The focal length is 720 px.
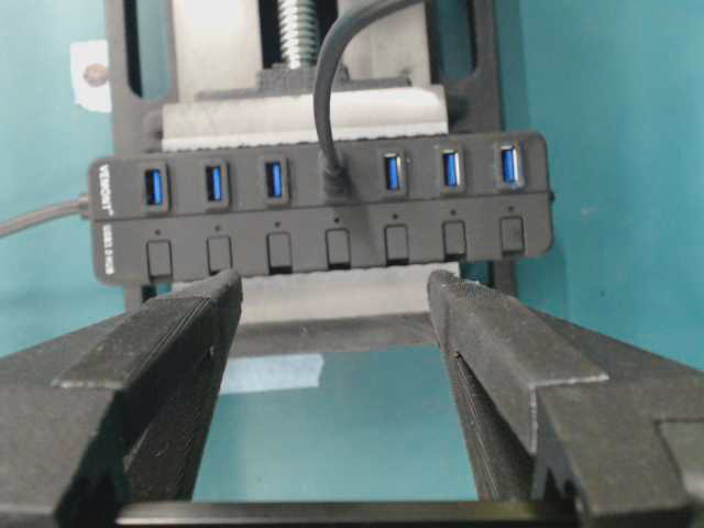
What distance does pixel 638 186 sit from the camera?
12.12 inches

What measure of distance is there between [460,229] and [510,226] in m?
0.018

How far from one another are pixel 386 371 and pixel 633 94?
0.160m

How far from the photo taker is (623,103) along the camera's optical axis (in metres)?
0.308

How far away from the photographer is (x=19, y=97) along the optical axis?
30.6 centimetres

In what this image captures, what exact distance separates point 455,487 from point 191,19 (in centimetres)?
22.0

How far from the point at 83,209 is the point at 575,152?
0.663 feet

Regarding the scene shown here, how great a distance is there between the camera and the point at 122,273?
0.247 meters

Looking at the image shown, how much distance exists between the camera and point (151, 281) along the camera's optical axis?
249 mm

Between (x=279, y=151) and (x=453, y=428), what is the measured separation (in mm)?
141

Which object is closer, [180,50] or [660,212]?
[180,50]

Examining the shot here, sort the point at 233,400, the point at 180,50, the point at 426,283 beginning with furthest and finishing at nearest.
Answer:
the point at 233,400 → the point at 180,50 → the point at 426,283

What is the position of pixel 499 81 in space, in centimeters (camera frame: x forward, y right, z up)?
(30.0, 6.4, 8.0)

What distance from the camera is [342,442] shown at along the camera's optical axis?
305 mm

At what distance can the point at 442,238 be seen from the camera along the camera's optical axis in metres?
0.251

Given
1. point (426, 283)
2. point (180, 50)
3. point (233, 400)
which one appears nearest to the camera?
point (426, 283)

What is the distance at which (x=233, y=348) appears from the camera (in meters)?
0.255

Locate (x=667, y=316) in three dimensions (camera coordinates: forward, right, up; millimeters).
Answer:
(307, 137, -19)

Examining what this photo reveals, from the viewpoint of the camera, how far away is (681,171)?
0.308 metres

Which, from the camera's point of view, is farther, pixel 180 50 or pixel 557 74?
pixel 557 74

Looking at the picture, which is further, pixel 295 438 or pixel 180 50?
pixel 295 438

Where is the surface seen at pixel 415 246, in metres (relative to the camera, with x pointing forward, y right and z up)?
(0.251, 0.024, 0.009)
